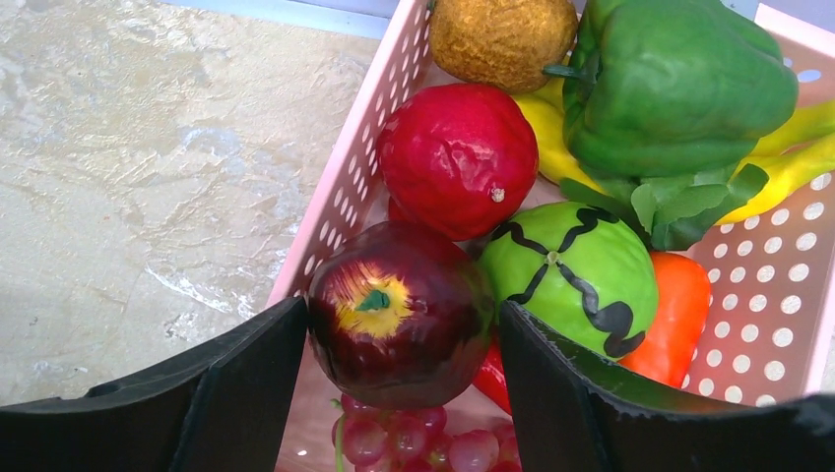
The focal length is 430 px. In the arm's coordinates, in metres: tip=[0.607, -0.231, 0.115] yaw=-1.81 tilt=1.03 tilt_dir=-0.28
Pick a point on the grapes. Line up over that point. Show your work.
Grapes: pixel (414, 442)
Where the gripper would land: (402, 307)
Offset right in the picture ≈ 0.007 m
Offset up in the picture ≈ -0.056 m
Picture right, in the arm's axes = (cos(yaw), sin(yaw)) = (cos(-1.81), sin(-1.81)) = (-0.237, -0.972)
Picture up, in the arm's axes = (-sin(yaw), cos(yaw)) = (0.972, -0.237)
Move = offset right · picture right + offset up · picture up = 0.007 · (-0.237, -0.972) + (-0.056) · (0.972, -0.237) = (-0.056, 0.006) m
Target = tip + move = (0.607, -0.231) + (-0.056, 0.006) = (0.551, -0.225) m
Length of the move = √((-0.056)² + 0.006²) = 0.056 m
Lined up before the move (within 0.02 m)? 0.056 ≥ 0.02, so no
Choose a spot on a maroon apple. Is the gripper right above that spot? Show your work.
Maroon apple: pixel (395, 340)
Where the gripper would land: (402, 307)
Offset right in the picture ≈ -0.002 m
Offset up in the picture ≈ -0.010 m
Picture right, in the arm's axes = (cos(yaw), sin(yaw)) = (cos(-1.81), sin(-1.81)) = (-0.237, -0.972)
Picture up, in the arm's axes = (-sin(yaw), cos(yaw)) = (0.972, -0.237)
Move = offset right · picture right + offset up · picture up = -0.002 · (-0.237, -0.972) + (-0.010) · (0.972, -0.237) = (-0.009, 0.004) m
Target = tip + move = (0.607, -0.231) + (-0.009, 0.004) = (0.598, -0.227) m
Length of the move = √((-0.009)² + 0.004²) = 0.010 m
Lined up (within 0.02 m)? 0.010 < 0.02, so yes
